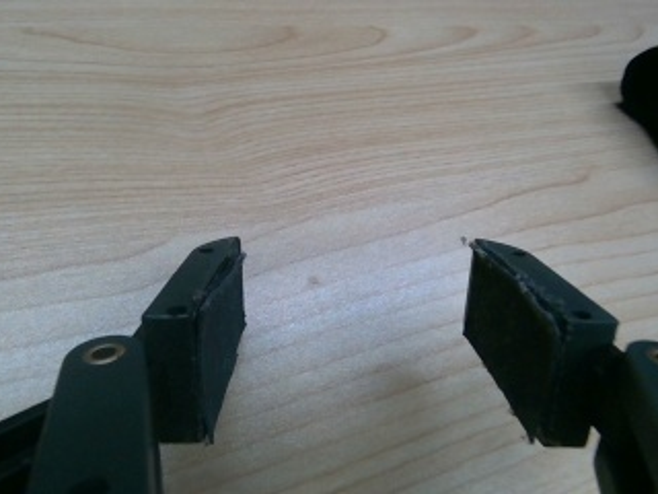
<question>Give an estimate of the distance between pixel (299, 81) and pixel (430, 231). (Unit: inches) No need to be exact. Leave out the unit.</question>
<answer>3</answer>
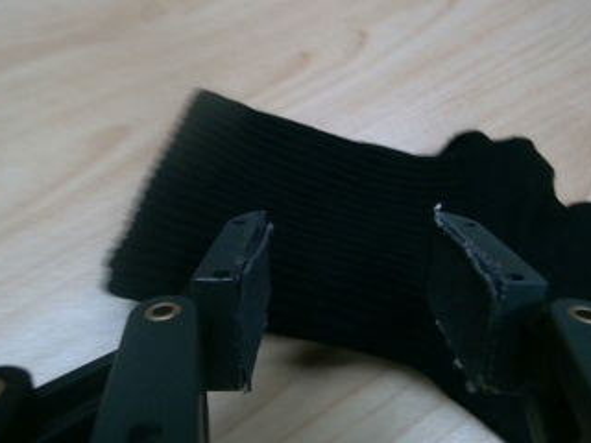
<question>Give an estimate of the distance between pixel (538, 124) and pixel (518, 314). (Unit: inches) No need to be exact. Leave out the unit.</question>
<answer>5</answer>
